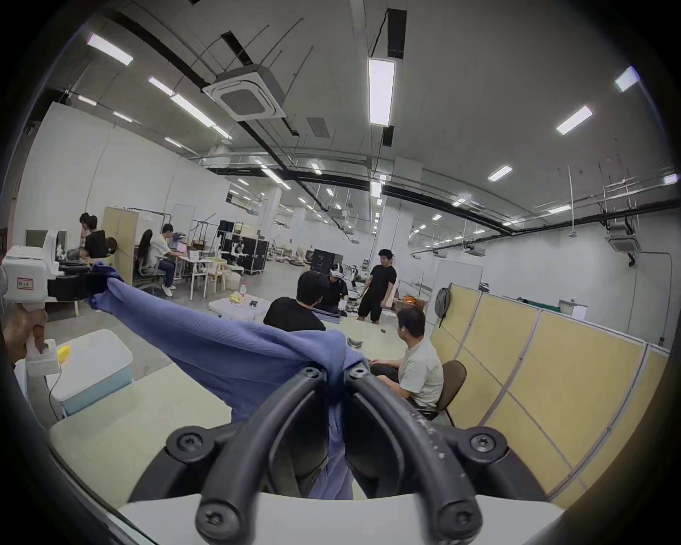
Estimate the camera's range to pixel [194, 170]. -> About 4.139 metres.
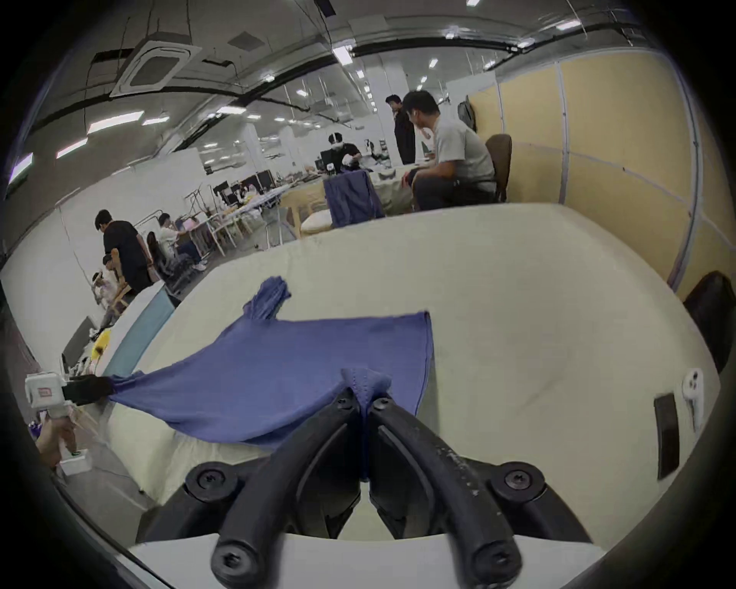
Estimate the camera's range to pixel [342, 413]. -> About 0.083 metres.
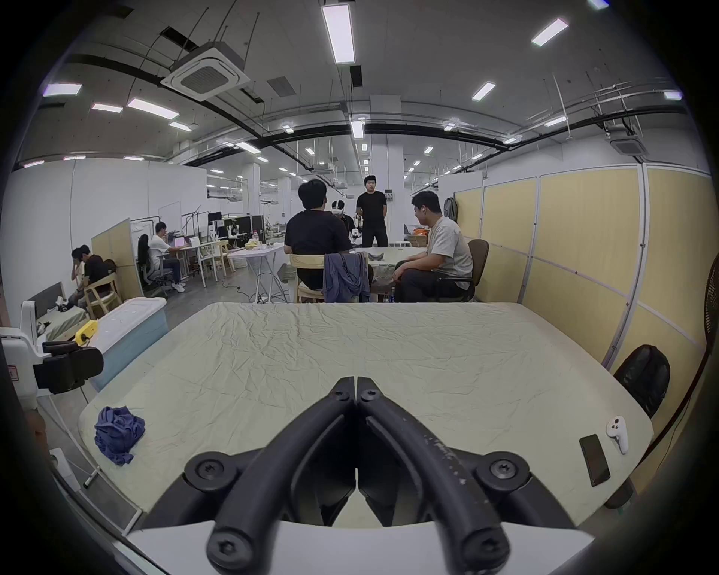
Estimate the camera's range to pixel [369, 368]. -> About 0.660 metres.
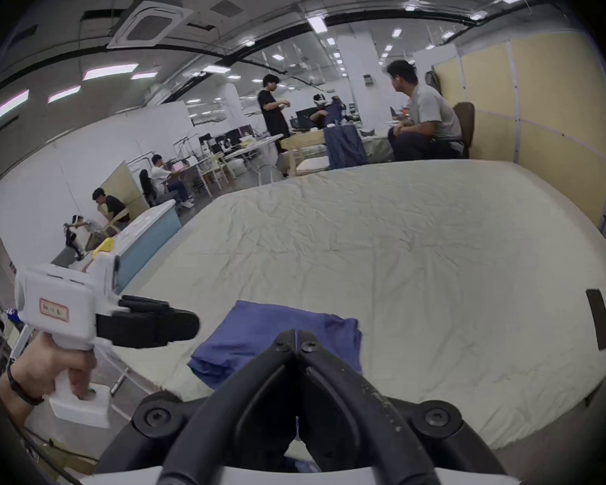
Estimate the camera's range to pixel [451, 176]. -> About 0.689 metres.
